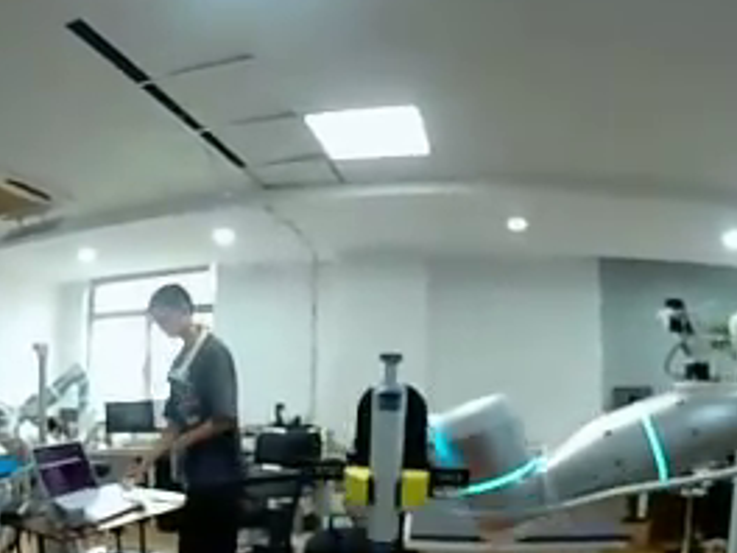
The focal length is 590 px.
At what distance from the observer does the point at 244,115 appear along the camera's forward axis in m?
3.040

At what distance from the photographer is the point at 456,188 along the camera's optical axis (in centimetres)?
389.6

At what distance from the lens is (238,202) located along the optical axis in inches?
162.57

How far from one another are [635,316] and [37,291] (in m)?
5.917

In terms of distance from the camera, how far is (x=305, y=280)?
18.275 feet

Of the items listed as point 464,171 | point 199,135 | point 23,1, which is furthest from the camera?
point 464,171

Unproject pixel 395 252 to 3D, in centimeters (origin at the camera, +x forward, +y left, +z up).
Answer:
(547.8, -24.2, 22.2)

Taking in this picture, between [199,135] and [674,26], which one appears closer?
[674,26]

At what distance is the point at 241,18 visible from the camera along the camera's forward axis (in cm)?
219.9

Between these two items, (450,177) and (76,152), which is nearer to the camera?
(76,152)

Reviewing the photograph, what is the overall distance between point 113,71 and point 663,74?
2.458 m

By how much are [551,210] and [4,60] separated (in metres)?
3.523

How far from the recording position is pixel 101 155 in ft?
10.910

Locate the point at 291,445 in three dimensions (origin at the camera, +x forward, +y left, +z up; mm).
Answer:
(2578, 349, -754)

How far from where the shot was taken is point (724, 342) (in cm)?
205.7

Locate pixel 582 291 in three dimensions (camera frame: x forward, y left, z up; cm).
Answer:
(524.1, -195.2, -7.8)

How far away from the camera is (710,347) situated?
2.062m

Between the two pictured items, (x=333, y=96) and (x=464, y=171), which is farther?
(x=464, y=171)

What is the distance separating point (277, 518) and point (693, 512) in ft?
11.512

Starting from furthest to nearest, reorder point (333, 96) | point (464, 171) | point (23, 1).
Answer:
point (464, 171) → point (333, 96) → point (23, 1)

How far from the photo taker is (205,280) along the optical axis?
18.869ft

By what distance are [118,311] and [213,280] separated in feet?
3.939

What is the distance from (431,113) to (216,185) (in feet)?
5.582
